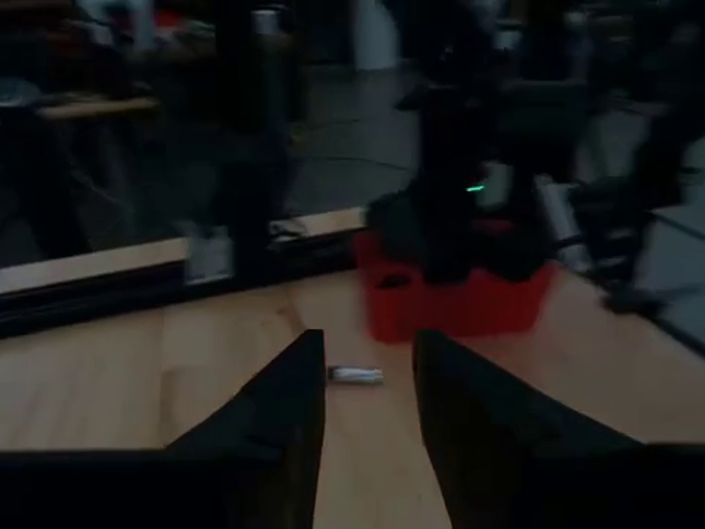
Depth check: is point <103, 381> in front of point <66, 60> from the camera's point of view? Format: JSON
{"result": true}
Can you tell me which is farther away, point <397, 254> or point <369, 77>? Format: JSON
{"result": "point <369, 77>"}
Point <367, 69> closer than 3 m to the lens? Format: JSON
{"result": false}
I want to know how far point <677, 193> is from the camera. Measure in m. Format: JSON
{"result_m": 0.72}
How far is point <66, 60> to point <367, 69>? Measure in m. Format: JSON
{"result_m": 3.20}
Tell me how far into the scene point <37, 108> sits, measured from the camera. Measure in m. Format: JSON
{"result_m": 1.32}
In the actual world, point <369, 77> is how far from point <397, 254>? Measure in m. Format: JSON
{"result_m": 5.15}
